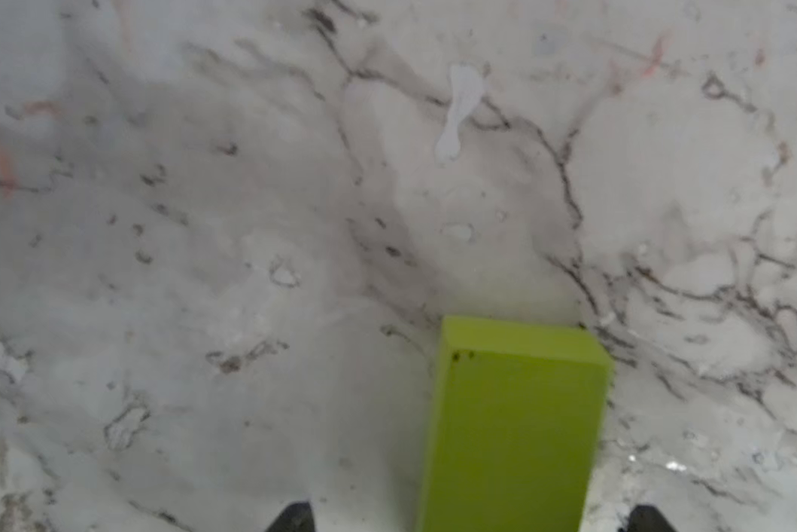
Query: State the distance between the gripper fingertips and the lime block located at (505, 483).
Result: about 1.3 centimeters
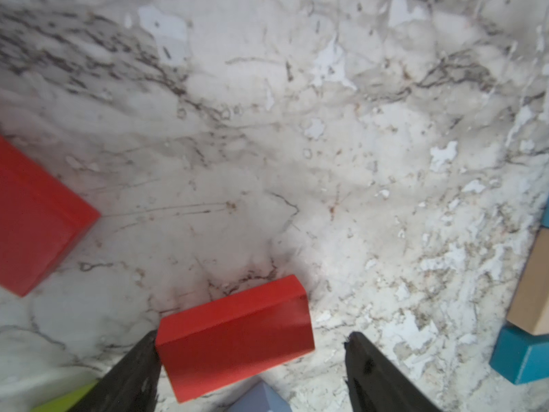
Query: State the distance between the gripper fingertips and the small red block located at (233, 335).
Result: about 1.1 centimeters
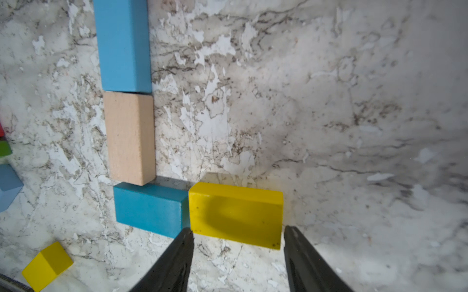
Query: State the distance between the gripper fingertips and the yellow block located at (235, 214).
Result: about 1.3 centimeters
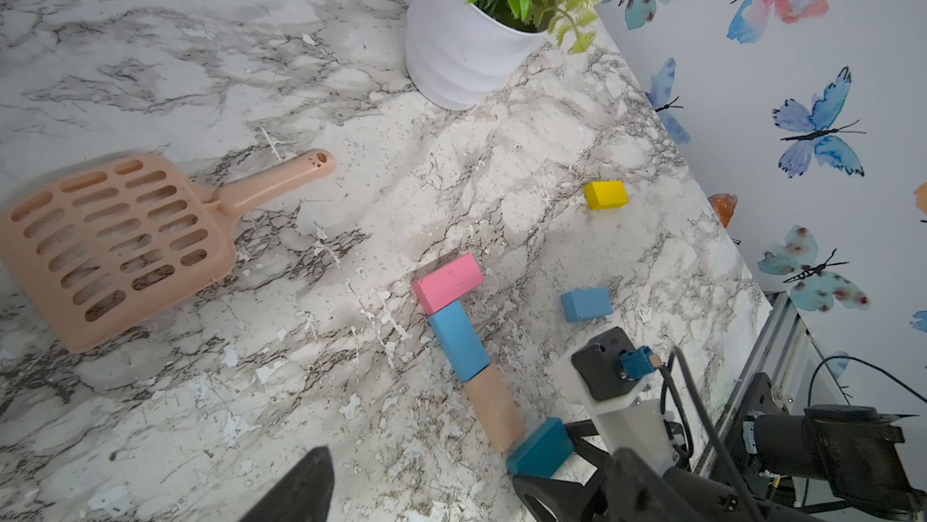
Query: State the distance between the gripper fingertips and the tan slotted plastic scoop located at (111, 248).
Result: about 23.7 centimeters
